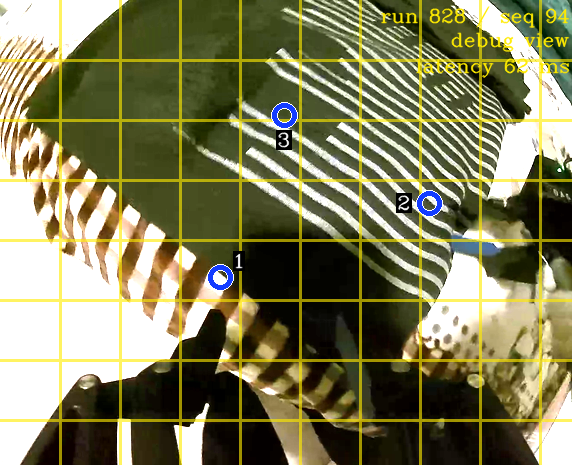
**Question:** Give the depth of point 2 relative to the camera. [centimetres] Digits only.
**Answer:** 20.4

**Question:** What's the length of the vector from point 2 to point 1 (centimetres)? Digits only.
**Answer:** 17.7

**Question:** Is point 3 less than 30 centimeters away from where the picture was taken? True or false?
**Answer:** True

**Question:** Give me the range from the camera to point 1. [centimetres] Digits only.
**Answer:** 17.0

